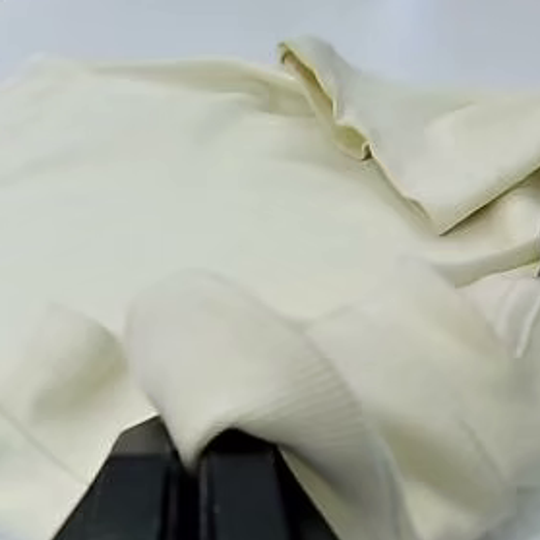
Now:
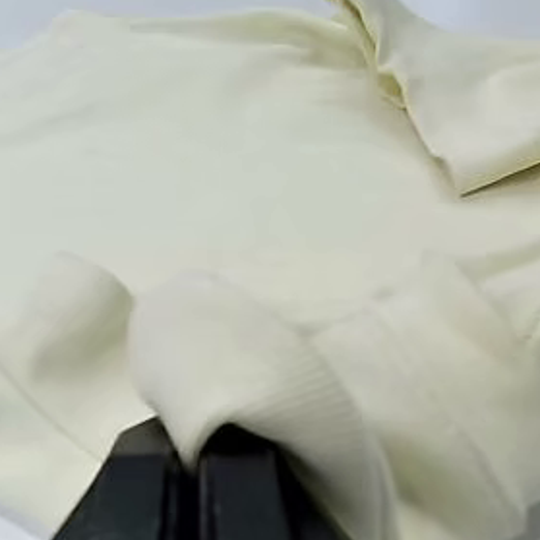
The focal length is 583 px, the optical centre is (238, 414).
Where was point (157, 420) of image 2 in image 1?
on the gripper
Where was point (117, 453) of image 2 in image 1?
on the gripper
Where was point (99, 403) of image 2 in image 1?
[90, 444]
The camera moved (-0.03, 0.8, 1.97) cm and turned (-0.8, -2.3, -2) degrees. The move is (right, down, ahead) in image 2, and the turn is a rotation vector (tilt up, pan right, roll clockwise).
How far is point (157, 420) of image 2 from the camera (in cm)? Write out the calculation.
In image 1: it moves with the camera, so can't triangulate
Estimated depth ≈ 8.4 cm
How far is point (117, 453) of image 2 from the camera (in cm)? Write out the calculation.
In image 1: it moves with the camera, so can't triangulate
Estimated depth ≈ 7.5 cm
